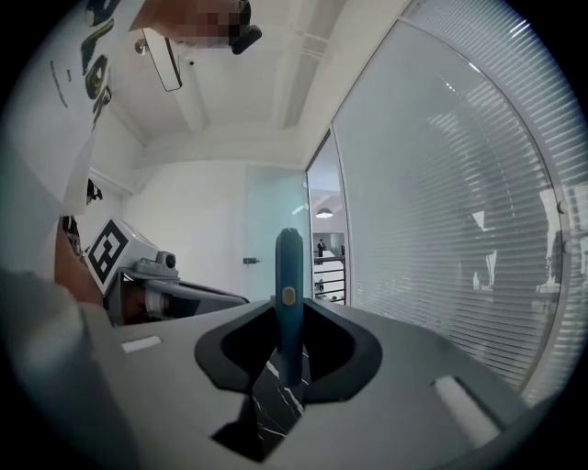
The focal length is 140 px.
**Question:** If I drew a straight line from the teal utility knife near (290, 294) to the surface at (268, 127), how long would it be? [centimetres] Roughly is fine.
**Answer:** 301 centimetres

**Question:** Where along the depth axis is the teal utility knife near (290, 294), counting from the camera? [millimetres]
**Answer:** 82 millimetres

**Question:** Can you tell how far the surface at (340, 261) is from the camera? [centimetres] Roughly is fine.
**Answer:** 247 centimetres

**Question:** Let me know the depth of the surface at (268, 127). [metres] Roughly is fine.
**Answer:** 2.25 metres

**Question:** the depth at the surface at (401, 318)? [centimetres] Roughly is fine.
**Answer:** 54 centimetres

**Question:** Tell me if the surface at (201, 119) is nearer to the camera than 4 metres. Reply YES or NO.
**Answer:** YES

